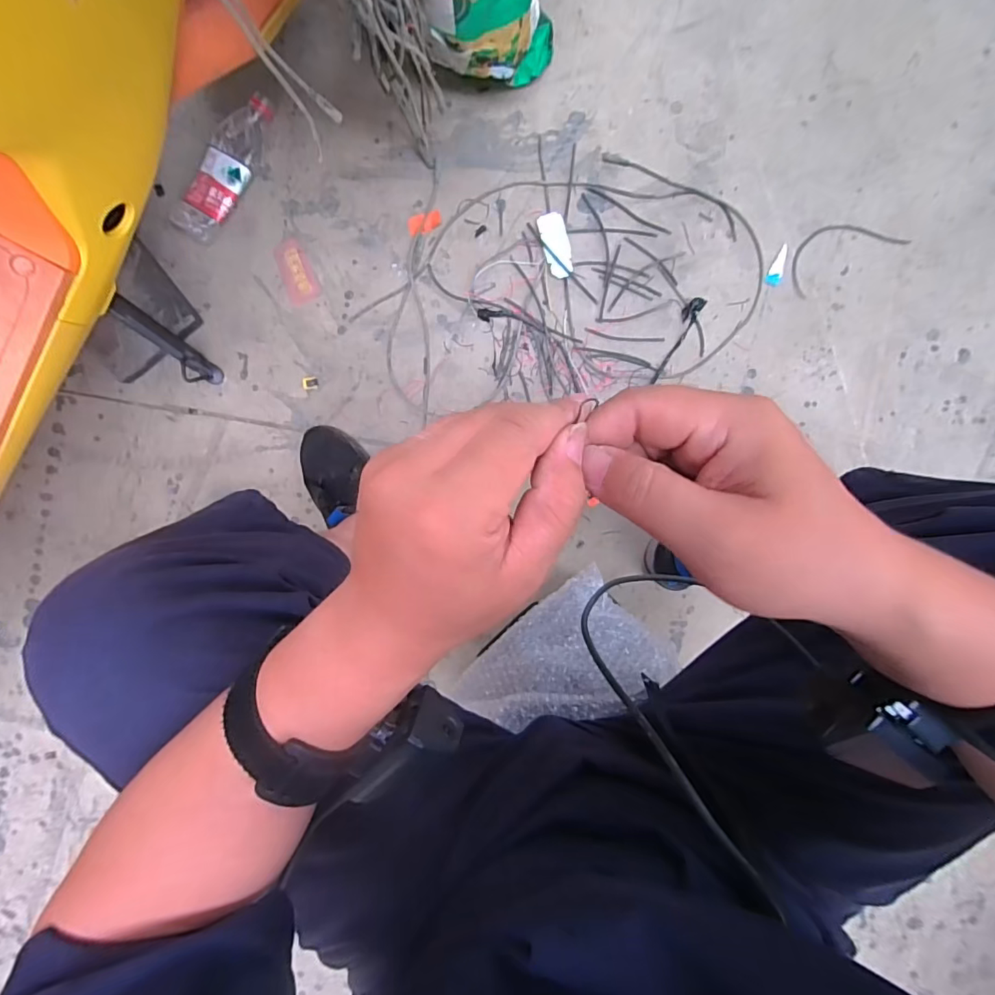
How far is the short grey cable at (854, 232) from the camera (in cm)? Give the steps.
Opposite edges: (797, 296), (908, 239)
Physical span ≈ 18.0 cm
Apparent span = √((908 − 797)² + (296 − 239)²) = 125 px
Focal length ≈ 490 px
Distance = focal length × physical span ÷ apparent span = 490 × 18.0 ÷ 125 = 70.6 cm
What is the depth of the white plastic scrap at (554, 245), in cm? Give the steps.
Opposite edges: (547, 213), (565, 278)
Physical span ≈ 9.9 cm
Apparent span = √((565 − 547)² + (278 − 213)²) = 67 px
Distance = focal length × physical span ÷ apparent span = 490 × 9.9 ÷ 67 = 72.4 cm
